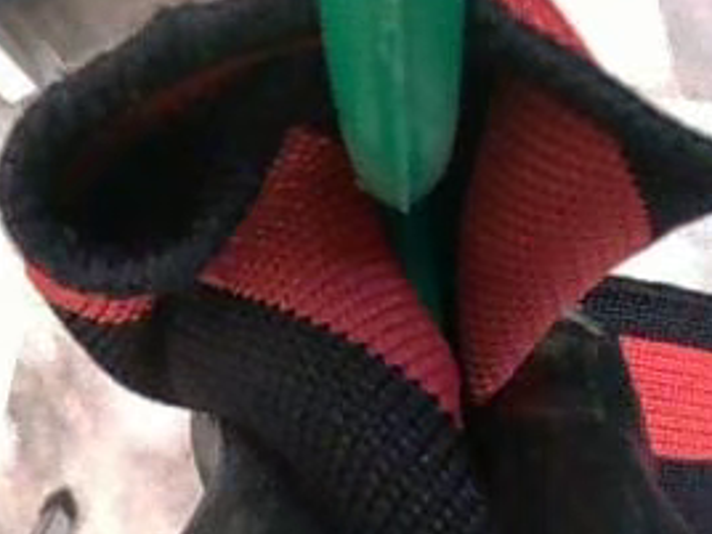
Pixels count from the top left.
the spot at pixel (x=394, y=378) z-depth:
6 centimetres
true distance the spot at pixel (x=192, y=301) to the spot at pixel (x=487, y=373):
2 centimetres
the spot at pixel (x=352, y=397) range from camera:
6 centimetres
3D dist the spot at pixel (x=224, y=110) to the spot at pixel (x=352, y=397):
2 centimetres
